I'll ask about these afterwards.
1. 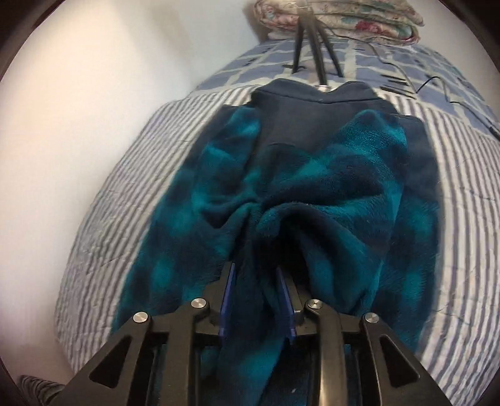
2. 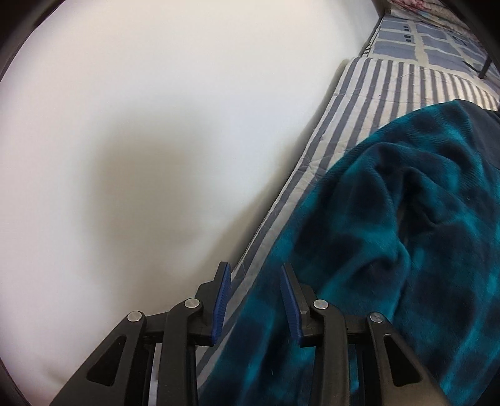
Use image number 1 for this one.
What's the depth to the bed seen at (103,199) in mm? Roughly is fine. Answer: 320
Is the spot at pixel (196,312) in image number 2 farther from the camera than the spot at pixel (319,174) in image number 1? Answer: no
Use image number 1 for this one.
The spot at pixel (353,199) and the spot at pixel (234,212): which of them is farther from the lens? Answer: spot at pixel (234,212)
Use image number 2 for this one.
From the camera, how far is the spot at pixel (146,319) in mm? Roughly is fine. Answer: 62
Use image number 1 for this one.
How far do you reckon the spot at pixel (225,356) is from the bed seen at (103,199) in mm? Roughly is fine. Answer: 391
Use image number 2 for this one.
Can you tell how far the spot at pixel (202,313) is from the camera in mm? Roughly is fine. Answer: 67
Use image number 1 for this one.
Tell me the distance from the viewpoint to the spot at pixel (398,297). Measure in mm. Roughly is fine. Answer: 89
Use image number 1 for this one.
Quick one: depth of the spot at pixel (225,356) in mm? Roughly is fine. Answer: 101
